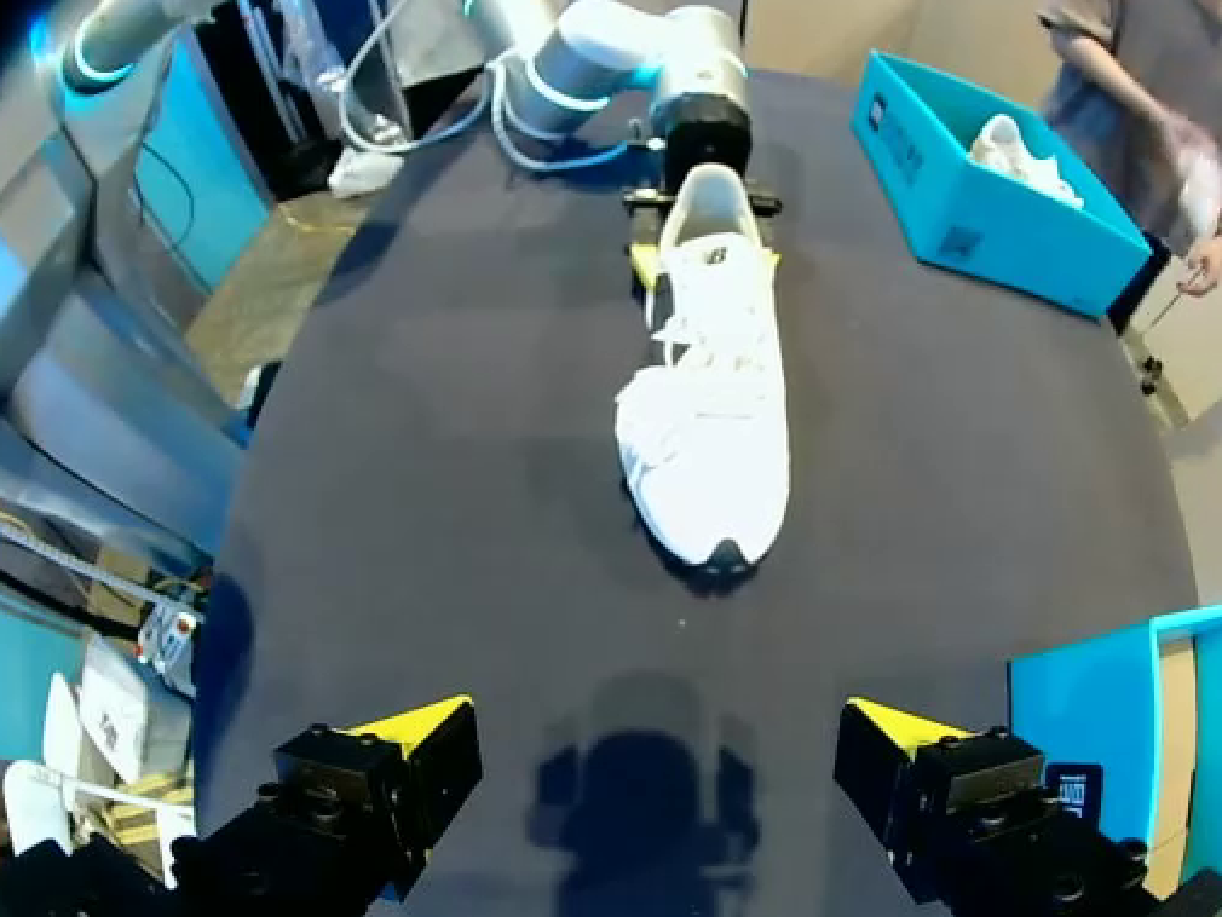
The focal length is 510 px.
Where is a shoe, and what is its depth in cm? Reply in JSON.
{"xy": [705, 412], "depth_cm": 28.7}
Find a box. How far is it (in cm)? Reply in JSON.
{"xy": [973, 218], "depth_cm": 37.3}
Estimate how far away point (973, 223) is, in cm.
37.8
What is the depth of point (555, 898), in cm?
25.0
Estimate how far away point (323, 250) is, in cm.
154.2
